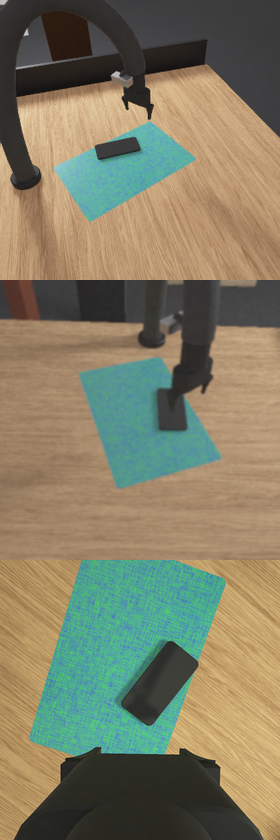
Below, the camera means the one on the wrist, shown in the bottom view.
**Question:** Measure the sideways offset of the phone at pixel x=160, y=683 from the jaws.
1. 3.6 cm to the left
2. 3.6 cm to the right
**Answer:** 2.

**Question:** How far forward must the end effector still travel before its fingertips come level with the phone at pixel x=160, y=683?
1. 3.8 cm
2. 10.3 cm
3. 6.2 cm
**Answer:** 2.

